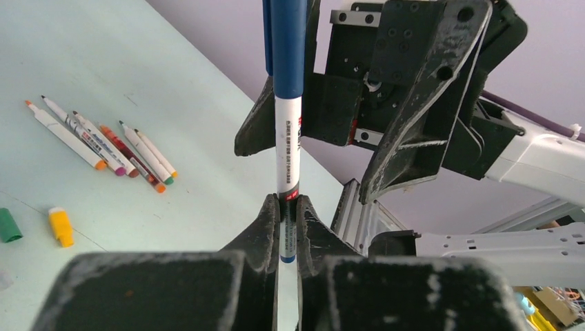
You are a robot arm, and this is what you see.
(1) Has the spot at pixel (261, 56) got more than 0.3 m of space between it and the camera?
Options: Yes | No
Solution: Yes
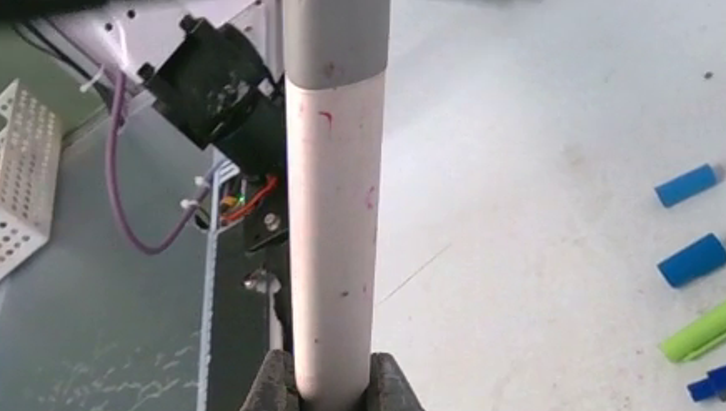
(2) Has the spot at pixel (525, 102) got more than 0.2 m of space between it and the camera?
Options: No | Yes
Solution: Yes
